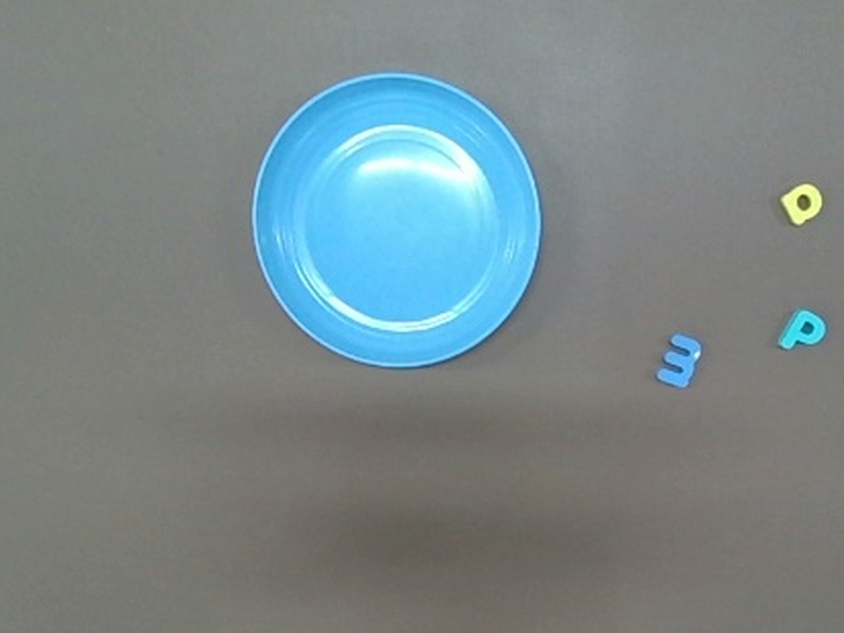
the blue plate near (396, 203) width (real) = 19.7 cm
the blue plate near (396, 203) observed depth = 56.2 cm
